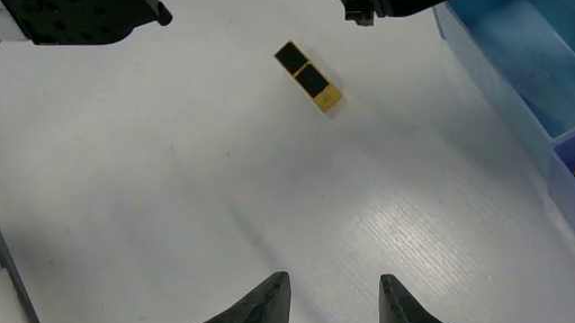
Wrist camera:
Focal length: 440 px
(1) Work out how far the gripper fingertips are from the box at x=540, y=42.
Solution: Approx. 296 mm
